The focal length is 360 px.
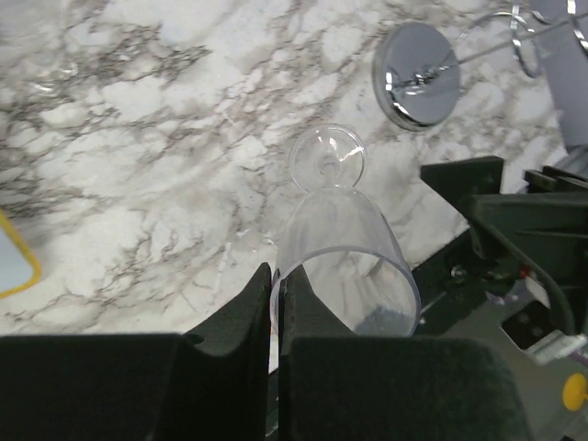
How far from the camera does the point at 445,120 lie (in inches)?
21.59

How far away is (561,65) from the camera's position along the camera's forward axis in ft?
2.110

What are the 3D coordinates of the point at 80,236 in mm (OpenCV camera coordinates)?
(-220, 11, 362)

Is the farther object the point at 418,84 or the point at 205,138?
the point at 418,84

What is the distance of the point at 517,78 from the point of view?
1.992ft

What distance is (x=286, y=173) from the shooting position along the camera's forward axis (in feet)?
1.469

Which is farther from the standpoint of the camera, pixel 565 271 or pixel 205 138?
pixel 205 138

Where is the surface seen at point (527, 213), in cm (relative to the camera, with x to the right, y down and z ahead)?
(14.7, -0.7, 22.8)

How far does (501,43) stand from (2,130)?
0.693 meters

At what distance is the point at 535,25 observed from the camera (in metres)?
0.618

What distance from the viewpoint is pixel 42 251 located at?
34.9 centimetres

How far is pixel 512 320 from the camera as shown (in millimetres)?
330

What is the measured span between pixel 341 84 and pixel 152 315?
36.5cm

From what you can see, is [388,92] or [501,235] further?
[388,92]

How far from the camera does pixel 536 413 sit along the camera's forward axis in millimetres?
677

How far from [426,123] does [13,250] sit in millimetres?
506

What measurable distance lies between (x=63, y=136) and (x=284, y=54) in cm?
26.0
